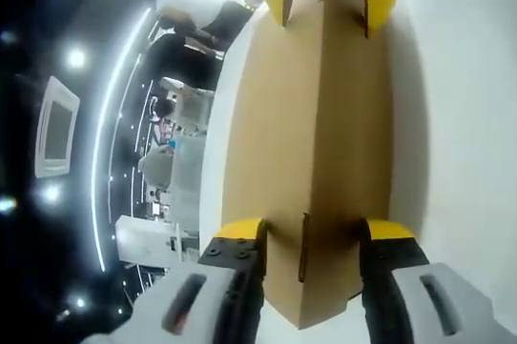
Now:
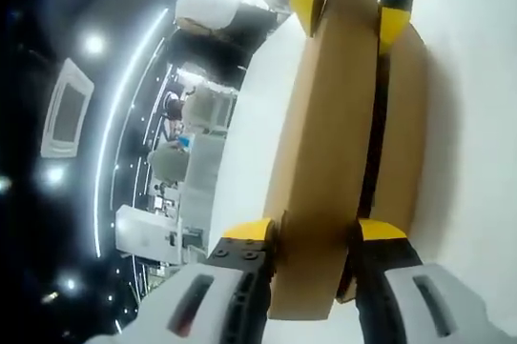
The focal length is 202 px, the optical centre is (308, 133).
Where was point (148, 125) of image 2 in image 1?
[138, 132]
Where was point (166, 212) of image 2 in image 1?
[164, 218]
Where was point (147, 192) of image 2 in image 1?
[144, 200]
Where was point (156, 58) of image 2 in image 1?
[140, 65]
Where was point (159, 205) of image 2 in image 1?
[157, 211]
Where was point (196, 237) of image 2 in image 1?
[195, 240]
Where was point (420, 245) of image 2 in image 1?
hidden
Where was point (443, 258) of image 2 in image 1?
hidden
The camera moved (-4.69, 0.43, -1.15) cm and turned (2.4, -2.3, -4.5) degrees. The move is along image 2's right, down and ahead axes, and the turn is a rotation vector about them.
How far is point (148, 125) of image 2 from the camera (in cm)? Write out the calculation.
In image 1: (138, 132)
Lens distortion: too large to triangulate
Depth: about 343.7 cm
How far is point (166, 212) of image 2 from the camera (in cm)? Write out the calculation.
In image 1: (164, 218)
Lens distortion: too large to triangulate
Depth: about 353.1 cm
